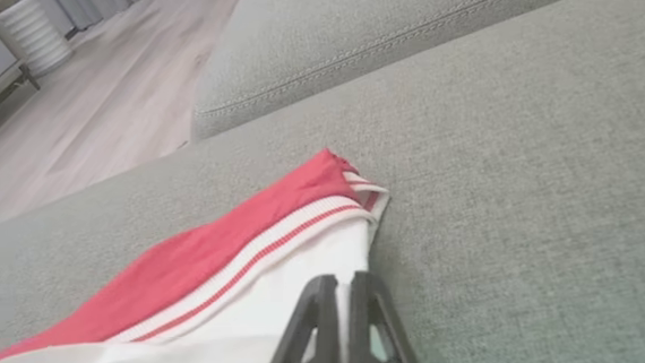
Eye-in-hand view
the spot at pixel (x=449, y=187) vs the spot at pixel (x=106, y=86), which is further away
The spot at pixel (x=106, y=86).
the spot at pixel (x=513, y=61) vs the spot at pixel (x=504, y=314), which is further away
The spot at pixel (x=513, y=61).
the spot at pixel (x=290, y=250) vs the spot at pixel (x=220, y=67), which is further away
The spot at pixel (x=220, y=67).
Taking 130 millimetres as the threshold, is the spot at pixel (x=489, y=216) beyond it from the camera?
Yes.
